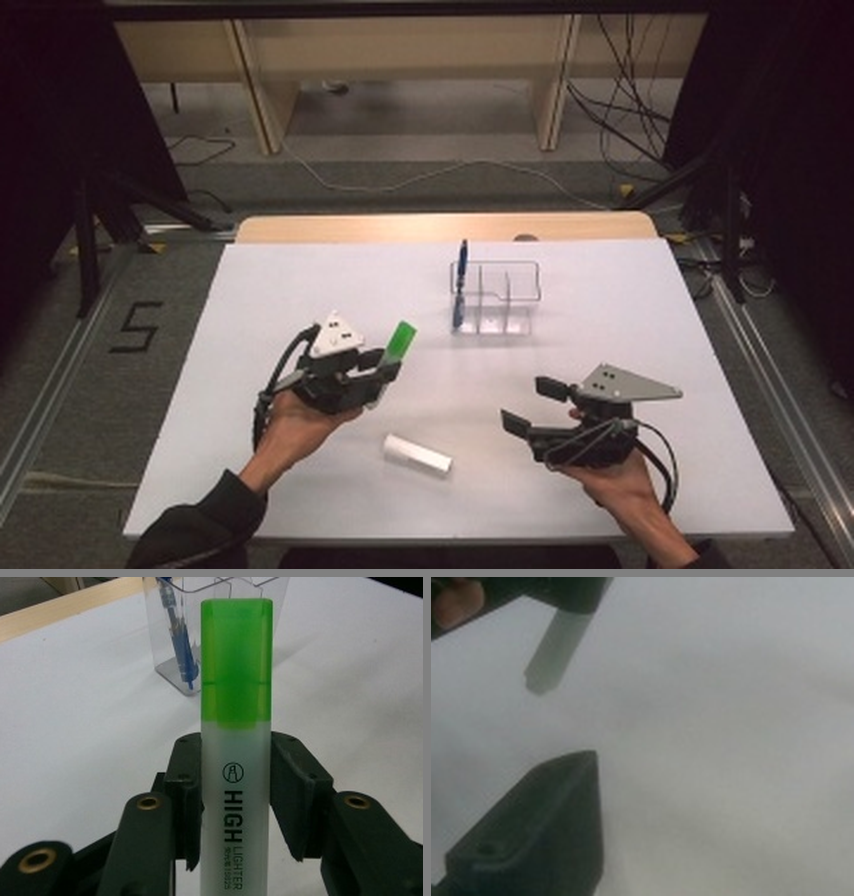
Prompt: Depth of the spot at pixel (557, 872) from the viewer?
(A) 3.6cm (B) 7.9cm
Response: B

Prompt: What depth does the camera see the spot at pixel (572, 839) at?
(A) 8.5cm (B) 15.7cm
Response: A

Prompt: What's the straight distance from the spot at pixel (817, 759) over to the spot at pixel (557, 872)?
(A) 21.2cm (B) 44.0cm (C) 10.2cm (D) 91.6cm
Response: A

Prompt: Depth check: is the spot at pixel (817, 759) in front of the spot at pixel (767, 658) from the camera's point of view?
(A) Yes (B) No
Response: A

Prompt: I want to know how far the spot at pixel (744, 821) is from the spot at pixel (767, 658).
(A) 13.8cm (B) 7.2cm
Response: A

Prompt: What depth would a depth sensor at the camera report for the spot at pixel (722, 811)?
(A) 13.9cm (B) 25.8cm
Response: B

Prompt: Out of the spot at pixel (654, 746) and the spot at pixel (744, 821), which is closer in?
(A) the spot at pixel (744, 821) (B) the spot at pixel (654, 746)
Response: A

